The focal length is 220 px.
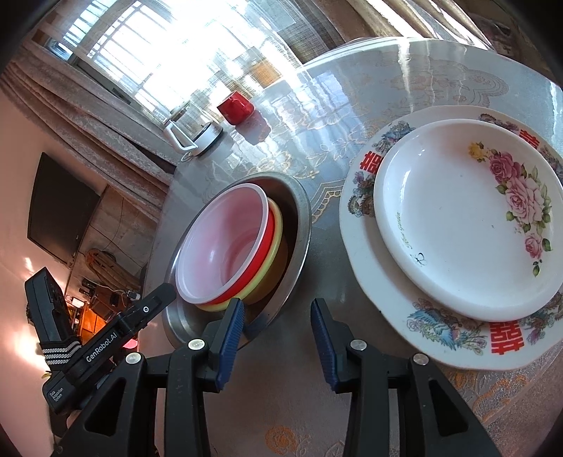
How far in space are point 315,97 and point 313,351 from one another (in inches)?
17.40

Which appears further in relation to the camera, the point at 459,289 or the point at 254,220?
the point at 254,220

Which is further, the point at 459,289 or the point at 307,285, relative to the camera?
the point at 307,285

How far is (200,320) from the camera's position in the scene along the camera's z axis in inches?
7.19

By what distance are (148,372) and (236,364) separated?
0.423 feet

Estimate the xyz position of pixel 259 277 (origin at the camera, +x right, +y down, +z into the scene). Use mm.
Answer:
(-11, 21, 143)

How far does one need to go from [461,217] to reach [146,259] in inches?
72.81

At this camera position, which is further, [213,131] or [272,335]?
[213,131]

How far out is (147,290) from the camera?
1.257 feet

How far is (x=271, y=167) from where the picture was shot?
0.30 m

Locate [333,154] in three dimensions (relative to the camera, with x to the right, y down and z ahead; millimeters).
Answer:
(68, -110, 236)

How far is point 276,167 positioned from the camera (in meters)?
0.30

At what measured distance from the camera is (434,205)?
0.377 ft

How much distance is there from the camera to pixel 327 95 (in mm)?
336

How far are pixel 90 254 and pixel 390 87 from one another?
2.14 meters

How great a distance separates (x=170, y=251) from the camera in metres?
0.38

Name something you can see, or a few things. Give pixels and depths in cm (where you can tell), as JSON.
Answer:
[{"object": "large patterned plate", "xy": [366, 266], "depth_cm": 10.9}, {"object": "small rose plate", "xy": [468, 214]}]

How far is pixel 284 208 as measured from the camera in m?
0.17
